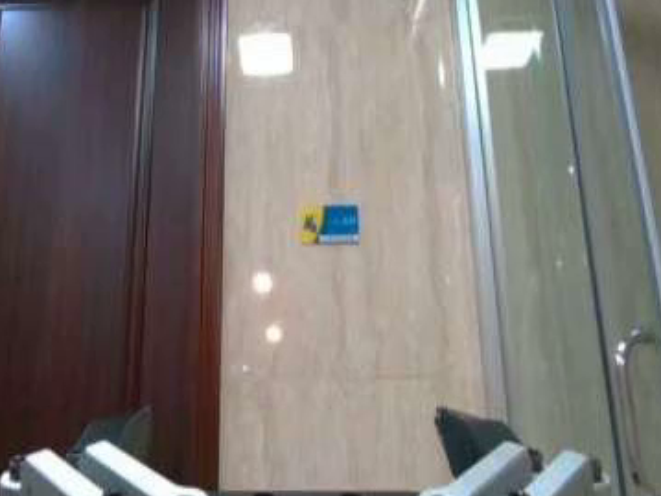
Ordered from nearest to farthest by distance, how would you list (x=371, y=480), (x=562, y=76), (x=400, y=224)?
(x=562, y=76), (x=371, y=480), (x=400, y=224)

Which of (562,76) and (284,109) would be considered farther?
(284,109)

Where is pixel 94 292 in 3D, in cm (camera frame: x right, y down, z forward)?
(-50.2, 7.1, 122.1)

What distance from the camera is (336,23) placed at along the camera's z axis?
1294mm

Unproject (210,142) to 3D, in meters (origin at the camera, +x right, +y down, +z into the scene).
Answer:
(-0.247, -0.161, 1.198)

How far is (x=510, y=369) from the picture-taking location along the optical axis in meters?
1.091

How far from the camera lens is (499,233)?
1.152m

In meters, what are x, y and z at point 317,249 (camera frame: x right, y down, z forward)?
(-0.029, 0.002, 1.181)

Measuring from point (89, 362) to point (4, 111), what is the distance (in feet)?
1.645

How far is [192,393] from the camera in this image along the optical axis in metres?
1.085

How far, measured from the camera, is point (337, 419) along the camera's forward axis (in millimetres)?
1097

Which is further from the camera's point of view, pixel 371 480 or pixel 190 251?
pixel 190 251

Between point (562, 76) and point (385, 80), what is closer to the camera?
point (562, 76)

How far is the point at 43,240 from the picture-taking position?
124.0 cm

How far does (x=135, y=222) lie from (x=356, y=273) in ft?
1.596

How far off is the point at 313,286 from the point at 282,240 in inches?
3.67

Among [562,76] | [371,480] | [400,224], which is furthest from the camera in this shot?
[400,224]

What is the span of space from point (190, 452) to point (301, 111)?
1.827ft

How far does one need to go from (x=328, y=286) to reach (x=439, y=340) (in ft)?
0.718

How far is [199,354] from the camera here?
43.37 inches

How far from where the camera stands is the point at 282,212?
119.4cm

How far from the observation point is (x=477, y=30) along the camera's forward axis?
125.2 centimetres

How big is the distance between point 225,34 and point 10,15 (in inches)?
22.06
